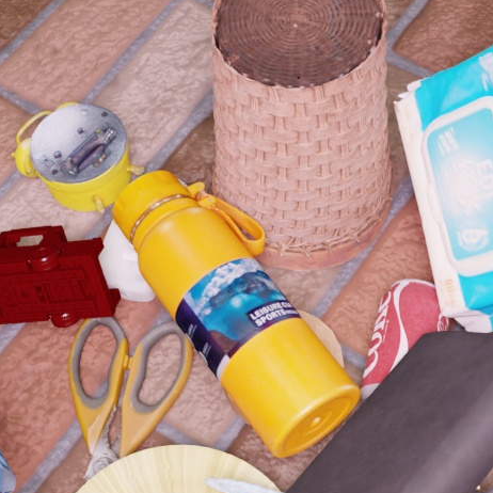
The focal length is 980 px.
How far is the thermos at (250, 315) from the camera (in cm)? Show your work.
Edge pixels: (142, 174), (330, 432)
Physical size across the line of sight ≈ 23.6 cm
Apparent size = sqrt((330 - 142)^2 + (432 - 174)^2) = 319 px
Depth = focal length * physical size / apparent size = 980 * 23.6 / 319 = 72.5 cm
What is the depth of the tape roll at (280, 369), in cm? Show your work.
Edge pixels: (255, 331), (332, 432)
Physical size across the line of sight ≈ 9.7 cm
Apparent size = sqrt((332 - 255)^2 + (432 - 331)^2) = 127 px
Depth = focal length * physical size / apparent size = 980 * 9.7 / 127 = 74.9 cm
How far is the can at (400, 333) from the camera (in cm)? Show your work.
Edge pixels: (361, 396), (449, 320)
Physical size across the line of sight ≈ 8.8 cm
Apparent size = sqrt((449 - 361)^2 + (396 - 320)^2) = 116 px
Depth = focal length * physical size / apparent size = 980 * 8.8 / 116 = 74.3 cm
